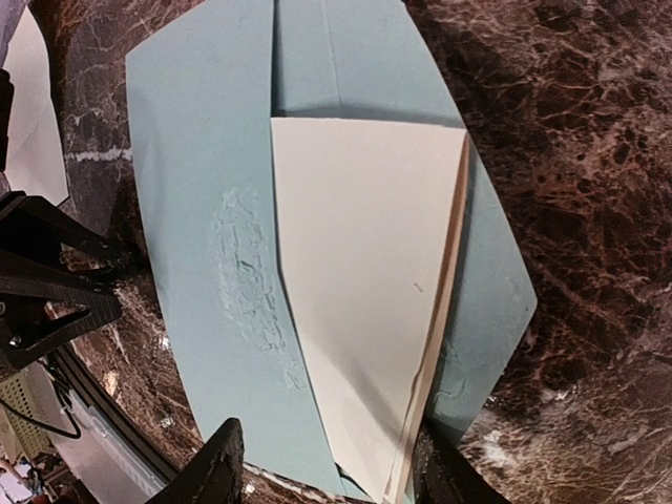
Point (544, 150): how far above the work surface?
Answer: 0.0cm.
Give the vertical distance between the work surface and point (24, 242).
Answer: 5.0cm.
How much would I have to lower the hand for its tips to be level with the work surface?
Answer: 3.2cm.
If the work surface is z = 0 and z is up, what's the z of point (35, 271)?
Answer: 5.8cm.
